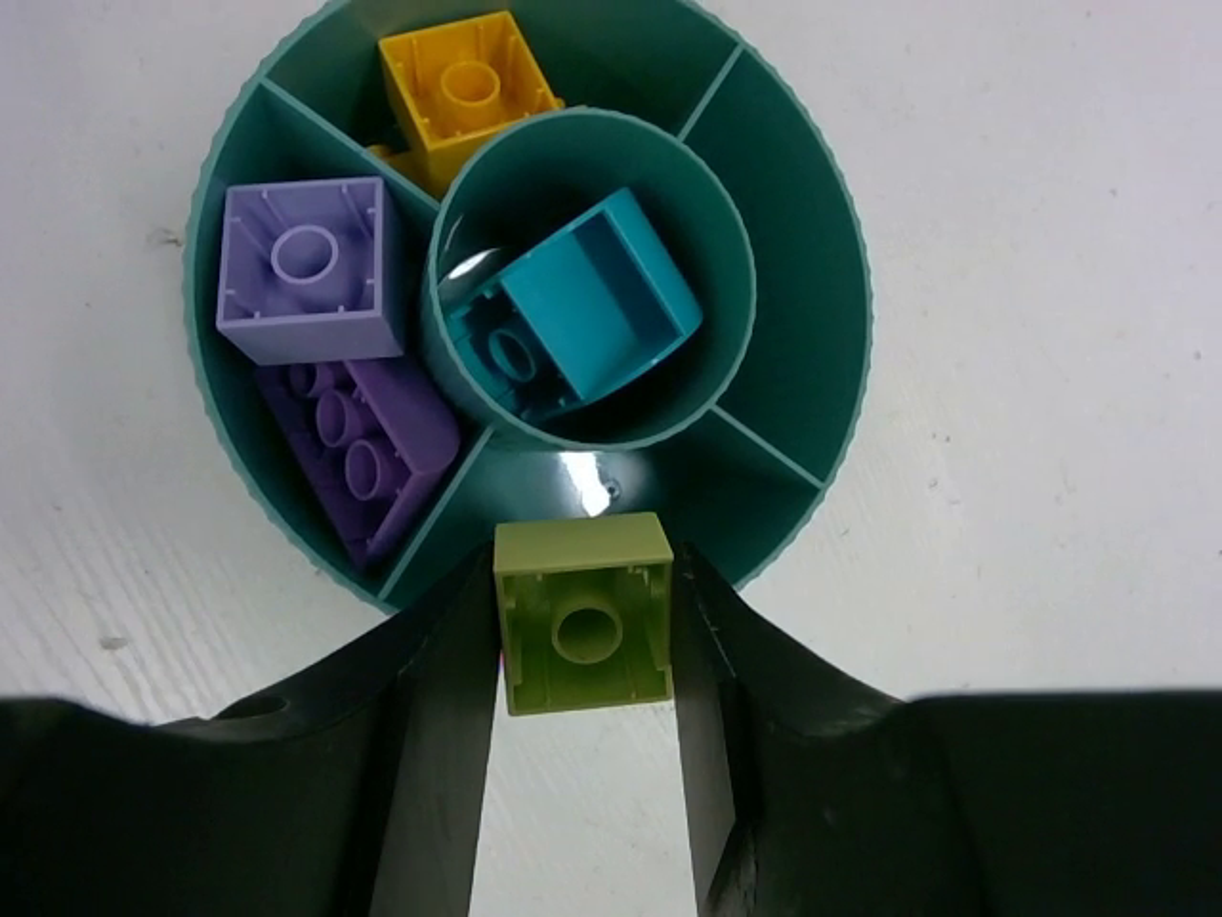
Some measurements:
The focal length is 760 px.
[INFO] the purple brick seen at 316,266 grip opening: 0.036 m
